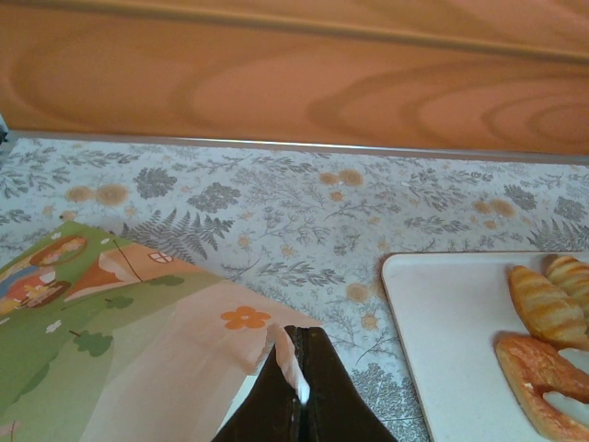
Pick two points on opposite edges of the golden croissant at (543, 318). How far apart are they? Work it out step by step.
Physical size ≈ 6.7 cm
Edge pixels: (532, 335), (563, 290)
Size in pixels = sqrt((563 - 532)^2 + (335 - 290)^2) = 55 px
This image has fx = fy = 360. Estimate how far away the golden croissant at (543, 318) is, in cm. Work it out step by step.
Depth = focal length * physical size / size in pixels = 360 * 6.7 / 55 = 43.9 cm
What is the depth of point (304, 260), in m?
0.47
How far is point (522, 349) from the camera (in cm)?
40.5
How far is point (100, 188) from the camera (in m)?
0.49
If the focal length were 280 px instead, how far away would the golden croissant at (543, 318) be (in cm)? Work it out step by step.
Depth = focal length * physical size / size in pixels = 280 * 6.7 / 55 = 34.1 cm
